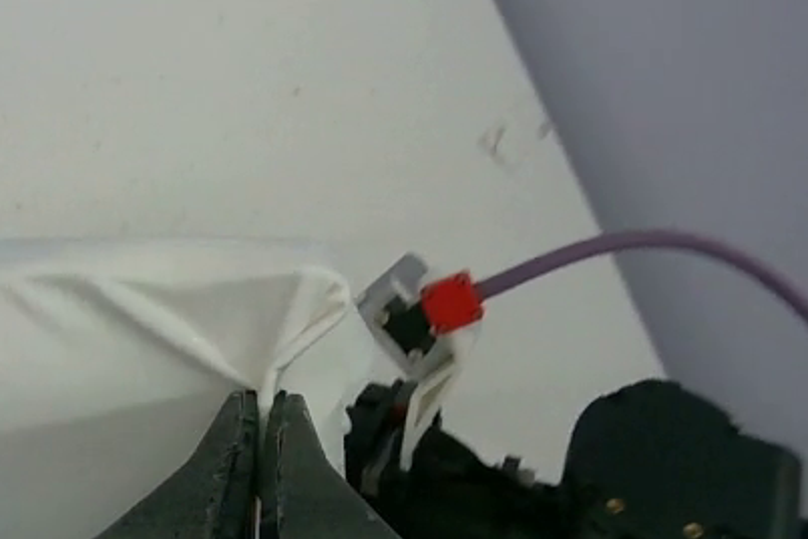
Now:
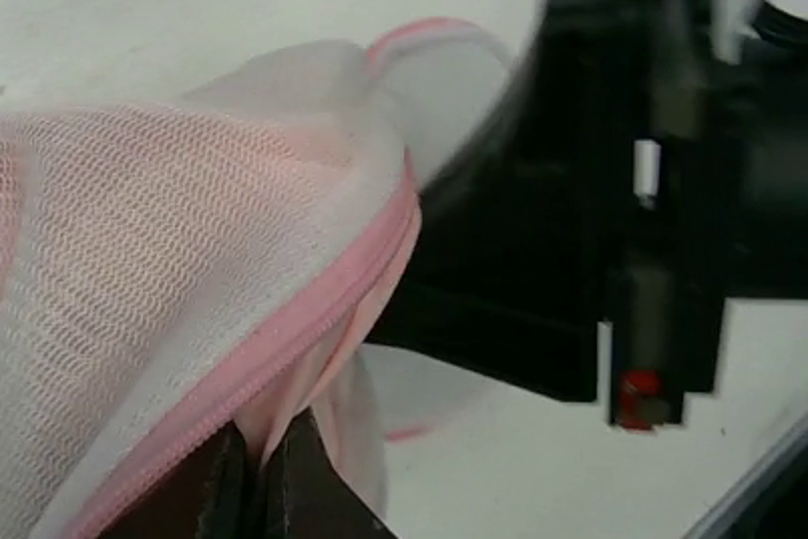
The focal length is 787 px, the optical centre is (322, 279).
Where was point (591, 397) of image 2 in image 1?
moved
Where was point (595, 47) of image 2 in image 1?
moved
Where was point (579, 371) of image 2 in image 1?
moved
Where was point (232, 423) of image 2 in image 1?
on the gripper
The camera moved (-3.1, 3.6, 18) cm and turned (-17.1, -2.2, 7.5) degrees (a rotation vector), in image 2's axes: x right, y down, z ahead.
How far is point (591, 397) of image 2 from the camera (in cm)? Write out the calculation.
In image 1: it moved, so can't triangulate
Depth by eye ≈ 18.7 cm
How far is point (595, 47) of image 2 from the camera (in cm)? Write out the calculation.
In image 1: it moved, so can't triangulate
Depth by eye ≈ 13.5 cm
